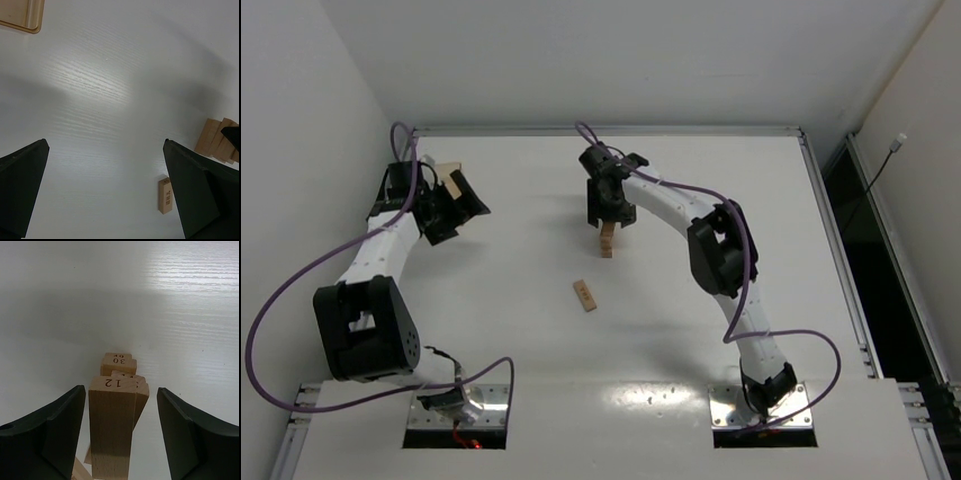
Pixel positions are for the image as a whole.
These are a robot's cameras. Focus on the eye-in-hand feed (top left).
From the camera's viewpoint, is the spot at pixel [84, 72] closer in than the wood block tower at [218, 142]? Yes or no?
yes
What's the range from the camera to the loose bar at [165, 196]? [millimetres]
Roughly 385 mm from the viewpoint.
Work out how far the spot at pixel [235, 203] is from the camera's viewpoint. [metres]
I'd estimate 0.063 m.
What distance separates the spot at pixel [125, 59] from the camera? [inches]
Depth: 10.7 in.
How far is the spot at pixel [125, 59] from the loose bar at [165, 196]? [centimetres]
Close to 27.3 cm.
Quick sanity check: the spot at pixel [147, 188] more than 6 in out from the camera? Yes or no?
yes
